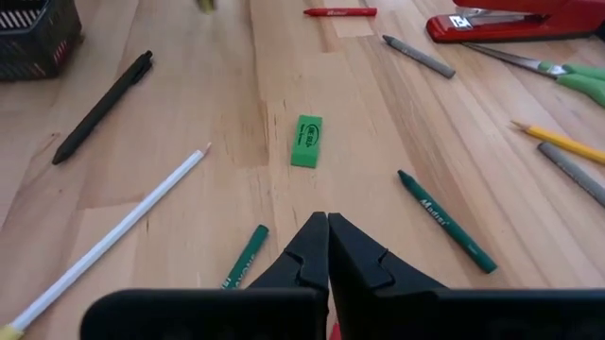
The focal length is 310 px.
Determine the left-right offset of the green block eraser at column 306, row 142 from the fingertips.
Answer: 0.5 cm left.
